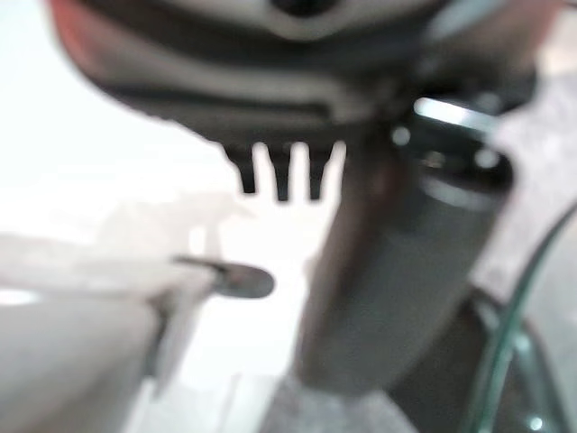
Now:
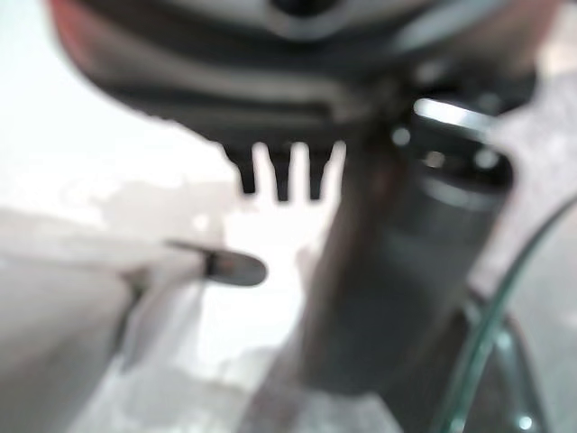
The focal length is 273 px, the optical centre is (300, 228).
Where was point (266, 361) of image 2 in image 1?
[278, 372]
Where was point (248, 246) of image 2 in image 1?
[254, 258]
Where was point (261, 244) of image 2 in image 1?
[267, 255]
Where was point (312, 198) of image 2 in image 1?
on the gripper
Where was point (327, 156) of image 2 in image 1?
on the gripper
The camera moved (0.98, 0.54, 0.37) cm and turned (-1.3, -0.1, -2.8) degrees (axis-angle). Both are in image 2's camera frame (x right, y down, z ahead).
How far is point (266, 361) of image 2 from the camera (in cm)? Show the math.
Match in image 1: (278, 372)
Lens distortion: small
Corrected for the turn = (278, 372) rotated by (1.3, 0.1, 2.8) degrees = (272, 363)
Shift in x = 272 − 266 = 6 px, too small to triangulate
Depth ≈ 47.9 cm
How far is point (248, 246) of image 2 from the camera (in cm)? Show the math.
Match in image 1: (254, 258)
Lens distortion: small
Corrected for the turn = (254, 258) rotated by (1.3, 0.1, 2.8) degrees = (253, 249)
Shift in x = 253 − 248 = 5 px, too small to triangulate
Depth ≈ 48.9 cm
